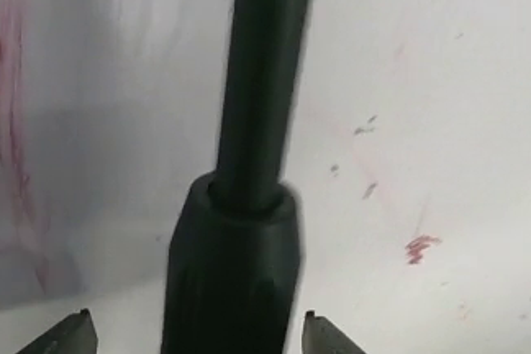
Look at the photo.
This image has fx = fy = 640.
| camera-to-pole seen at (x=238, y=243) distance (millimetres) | 101 |
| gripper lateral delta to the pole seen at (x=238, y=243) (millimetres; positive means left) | -8 |
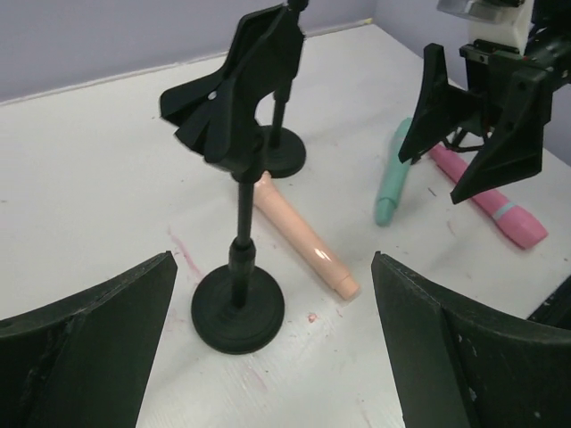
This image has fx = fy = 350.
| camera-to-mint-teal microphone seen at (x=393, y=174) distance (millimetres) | 550 |
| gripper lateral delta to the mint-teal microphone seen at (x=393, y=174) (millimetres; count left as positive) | -172 |
